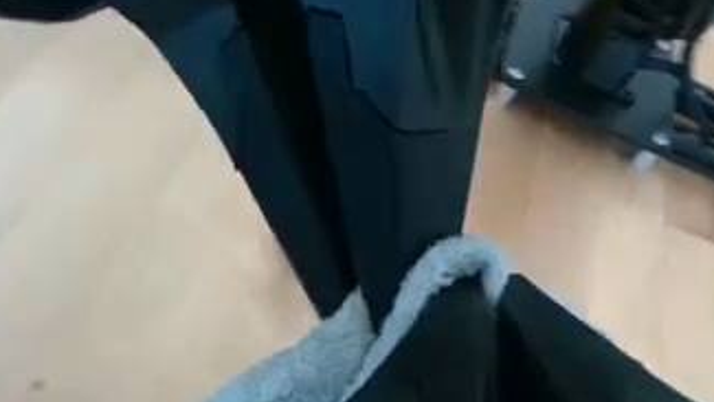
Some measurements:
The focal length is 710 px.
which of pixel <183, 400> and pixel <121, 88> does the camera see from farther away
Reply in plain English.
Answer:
Pixel <121, 88> is the more distant one.
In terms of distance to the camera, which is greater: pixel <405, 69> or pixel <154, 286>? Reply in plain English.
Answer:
Probably pixel <154, 286>.
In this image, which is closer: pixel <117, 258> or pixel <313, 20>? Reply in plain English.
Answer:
Pixel <313, 20> is the nearer one.
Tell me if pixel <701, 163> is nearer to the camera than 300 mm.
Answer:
No.
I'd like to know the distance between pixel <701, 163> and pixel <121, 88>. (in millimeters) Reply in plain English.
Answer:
Just about 364 mm.
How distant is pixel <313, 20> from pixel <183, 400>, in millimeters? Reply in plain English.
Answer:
Best guess: 238 mm.
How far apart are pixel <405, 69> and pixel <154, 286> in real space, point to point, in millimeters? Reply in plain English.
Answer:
It's about 259 mm.
